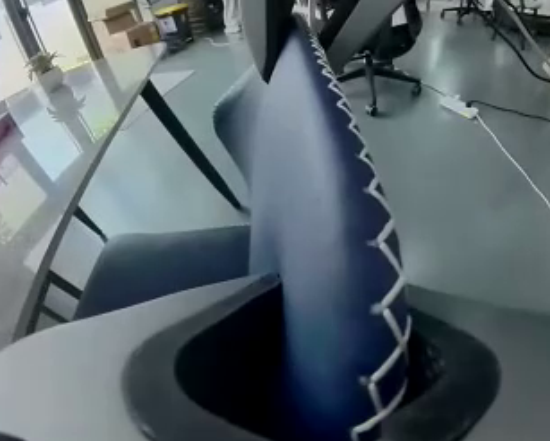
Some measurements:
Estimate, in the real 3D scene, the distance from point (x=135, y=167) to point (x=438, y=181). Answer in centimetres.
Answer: 164.7 cm
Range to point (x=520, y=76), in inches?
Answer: 54.0 in
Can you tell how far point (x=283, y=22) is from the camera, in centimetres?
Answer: 14.3 cm
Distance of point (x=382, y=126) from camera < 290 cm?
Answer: Yes
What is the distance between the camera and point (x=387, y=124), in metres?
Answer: 1.350 m
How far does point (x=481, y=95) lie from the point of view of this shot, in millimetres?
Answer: 1328 mm
